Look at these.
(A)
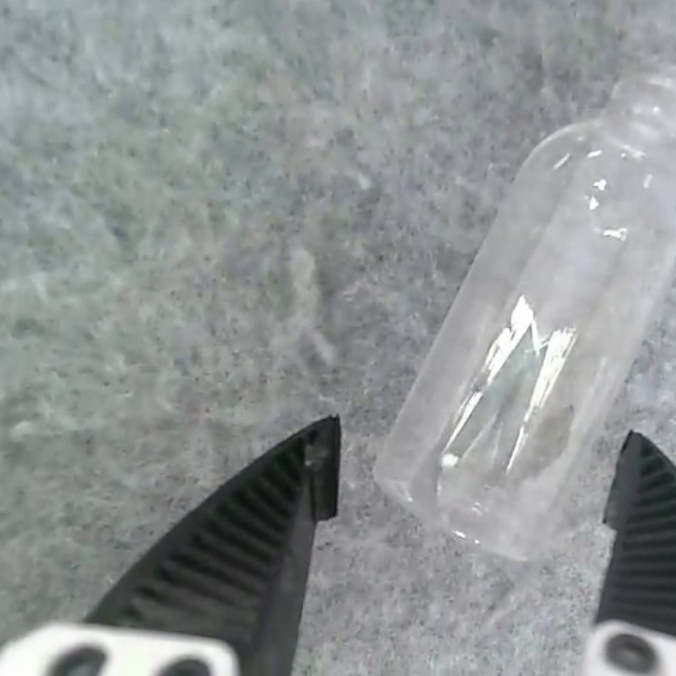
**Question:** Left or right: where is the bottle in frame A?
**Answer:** Right.

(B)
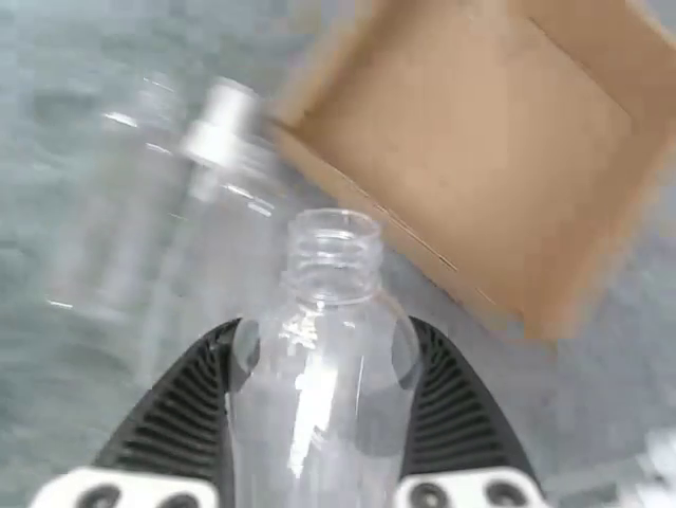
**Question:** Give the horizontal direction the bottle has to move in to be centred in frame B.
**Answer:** Right.

